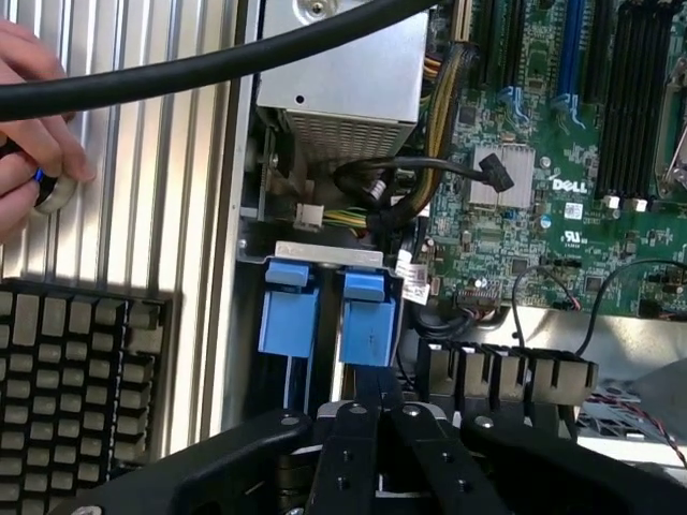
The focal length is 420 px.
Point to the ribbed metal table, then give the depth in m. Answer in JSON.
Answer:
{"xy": [161, 193], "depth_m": 0.330}

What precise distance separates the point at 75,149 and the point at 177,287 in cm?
12.3

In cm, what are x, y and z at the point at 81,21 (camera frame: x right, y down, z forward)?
(-20.0, -18.4, 31.9)

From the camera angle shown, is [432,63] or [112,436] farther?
[112,436]

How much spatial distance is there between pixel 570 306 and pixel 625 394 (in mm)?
87

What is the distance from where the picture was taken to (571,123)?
311 millimetres

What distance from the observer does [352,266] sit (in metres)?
0.177

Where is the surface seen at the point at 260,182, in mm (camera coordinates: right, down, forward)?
(-36, -35, 185)

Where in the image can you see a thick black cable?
(215, 70)

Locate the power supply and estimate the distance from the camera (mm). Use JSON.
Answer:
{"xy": [344, 92], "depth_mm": 160}

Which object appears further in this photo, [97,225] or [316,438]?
[97,225]

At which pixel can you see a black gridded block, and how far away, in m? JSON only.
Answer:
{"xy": [74, 376], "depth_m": 0.299}

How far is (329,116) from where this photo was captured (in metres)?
0.163

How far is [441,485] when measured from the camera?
0.243 ft

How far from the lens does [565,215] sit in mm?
315

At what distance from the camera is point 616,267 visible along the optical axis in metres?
0.319

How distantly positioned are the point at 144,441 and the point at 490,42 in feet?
1.266

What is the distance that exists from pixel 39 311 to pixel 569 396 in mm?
356

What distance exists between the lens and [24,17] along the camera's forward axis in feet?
1.046

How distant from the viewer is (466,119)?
1.013 ft

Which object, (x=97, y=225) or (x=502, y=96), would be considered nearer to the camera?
(x=502, y=96)
